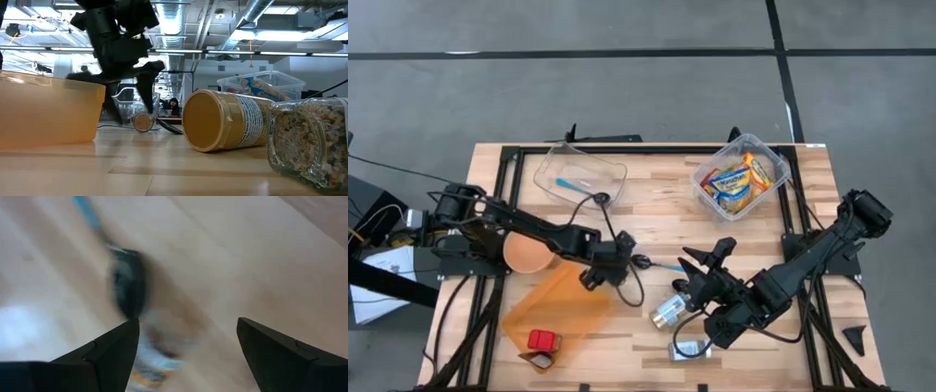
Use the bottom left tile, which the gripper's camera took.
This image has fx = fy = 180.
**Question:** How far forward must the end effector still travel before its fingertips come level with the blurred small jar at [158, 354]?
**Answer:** ~0.029 metres.

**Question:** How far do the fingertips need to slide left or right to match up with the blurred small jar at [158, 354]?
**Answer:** 0.025 metres to the left.

